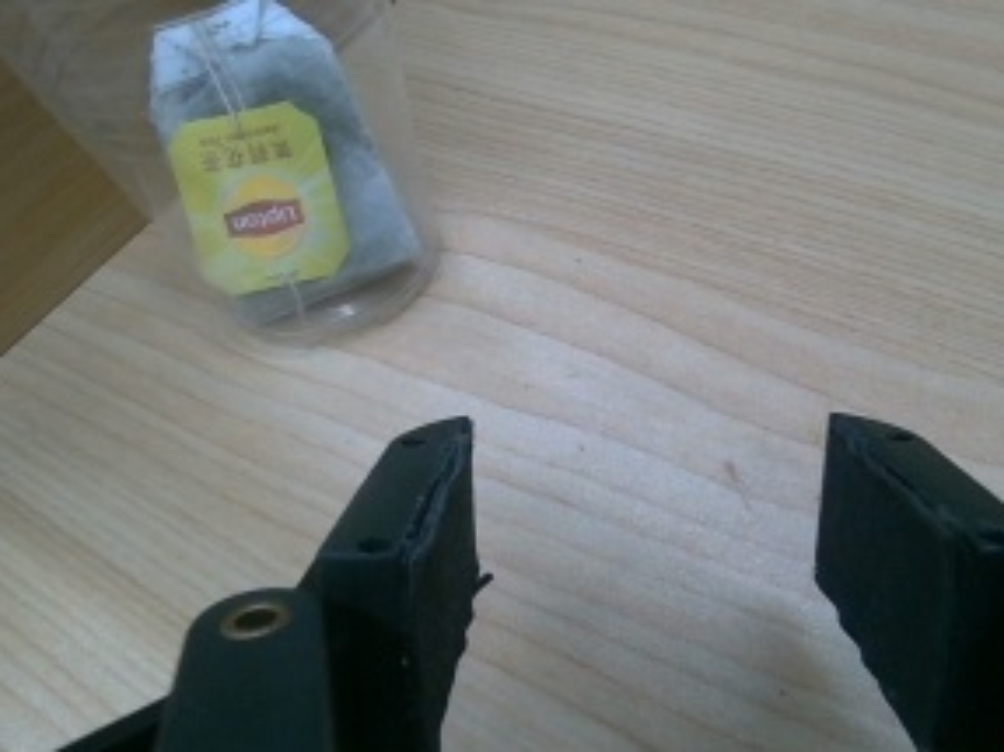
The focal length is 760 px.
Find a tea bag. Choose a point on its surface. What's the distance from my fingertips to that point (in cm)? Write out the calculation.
Where the fingertips would meet: at (646, 463), depth ≈ 11.2 cm
Tea bag: at (295, 211), depth ≈ 14.8 cm
Forward = object depth - fingertip depth = 14.8 - 11.2 = 3.6 cm
Right of the fingertips ≈ -6.5 cm
Down from the fingertips ≈ -4.7 cm
Total distance = √(forward² + right² + down²) = √(3.6² + (-6.5)² + (-4.7)²) = 8.8 cm
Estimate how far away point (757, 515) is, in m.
0.129
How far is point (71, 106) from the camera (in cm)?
12.0
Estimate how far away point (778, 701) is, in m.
0.113
